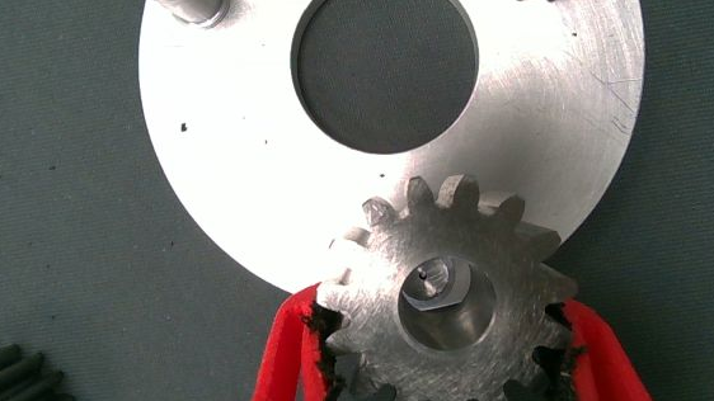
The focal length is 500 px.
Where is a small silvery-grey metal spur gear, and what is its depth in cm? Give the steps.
Location: (463, 322)
Edge pixels: (379, 388), (521, 199)
Size in the image = √((521 − 379)² + (388 − 199)²) = 236 px
Physical size ≈ 3.8 cm
Depth = focal length × physical size / size in the image = 500 × 3.8 / 236 = 8.1 cm
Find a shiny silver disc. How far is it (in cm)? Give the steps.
Location: (271, 187)
Edge pixels: (140, 83), (640, 83)
Size in the image = 640 − 140 = 500 px
Physical size ≈ 13.5 cm
Depth = focal length × physical size / size in the image = 500 × 13.5 / 500 = 13.5 cm
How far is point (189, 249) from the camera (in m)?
0.143
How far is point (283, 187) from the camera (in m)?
0.136
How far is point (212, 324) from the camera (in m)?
0.144
